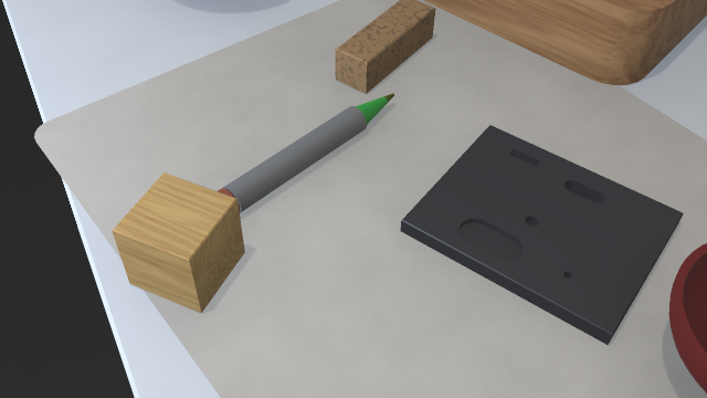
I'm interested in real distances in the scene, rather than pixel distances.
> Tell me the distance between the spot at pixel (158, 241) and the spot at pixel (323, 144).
4 inches
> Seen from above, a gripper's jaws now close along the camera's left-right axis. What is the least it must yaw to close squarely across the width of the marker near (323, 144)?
44 degrees
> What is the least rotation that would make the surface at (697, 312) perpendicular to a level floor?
40 degrees
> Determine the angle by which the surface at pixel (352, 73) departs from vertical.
0 degrees
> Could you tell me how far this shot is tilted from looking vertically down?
43 degrees
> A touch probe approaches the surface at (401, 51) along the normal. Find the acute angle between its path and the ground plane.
0 degrees
